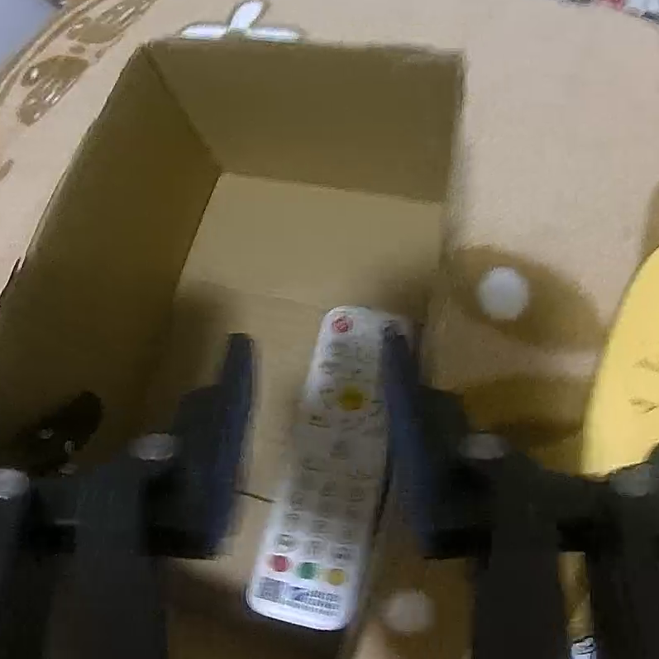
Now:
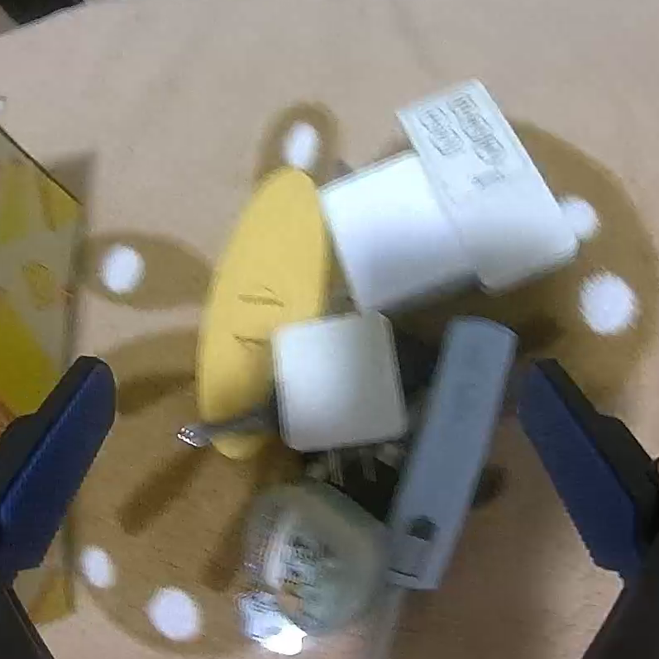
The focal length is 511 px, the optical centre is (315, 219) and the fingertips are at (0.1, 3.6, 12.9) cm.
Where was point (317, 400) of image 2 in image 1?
out of view
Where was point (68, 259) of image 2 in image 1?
[433, 263]
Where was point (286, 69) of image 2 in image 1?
[658, 132]
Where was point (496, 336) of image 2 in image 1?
out of view
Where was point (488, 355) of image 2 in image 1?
out of view
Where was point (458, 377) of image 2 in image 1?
out of view
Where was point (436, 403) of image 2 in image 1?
out of view
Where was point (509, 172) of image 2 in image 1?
out of view
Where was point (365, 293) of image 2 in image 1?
out of view
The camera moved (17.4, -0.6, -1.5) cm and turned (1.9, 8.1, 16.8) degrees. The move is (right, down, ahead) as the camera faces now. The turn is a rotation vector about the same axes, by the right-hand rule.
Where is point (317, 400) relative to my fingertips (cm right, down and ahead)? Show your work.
Match in image 1: out of view, so can't triangulate
Depth ≈ 18.6 cm
Right of the camera ≈ 0.1 cm
Down from the camera ≈ 6.9 cm
From the fingertips = (right, down, depth) - fingertips = (0.1, 6.9, 18.6) - (0.1, 3.6, 12.9) = (0.0, 3.3, 5.7) cm
Would the fingertips close on that exact spot? no
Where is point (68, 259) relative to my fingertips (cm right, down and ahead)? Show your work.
Match in image 1: (433, 263)
Lens distortion: too large to triangulate
Depth ≈ 26.8 cm
Right of the camera ≈ -14.1 cm
Down from the camera ≈ 2.2 cm
From the fingertips = (right, down, depth) - fingertips = (-14.1, 2.2, 26.8) - (0.1, 3.6, 12.9) = (-14.2, -1.4, 13.9) cm
Would the fingertips close on that exact spot? no
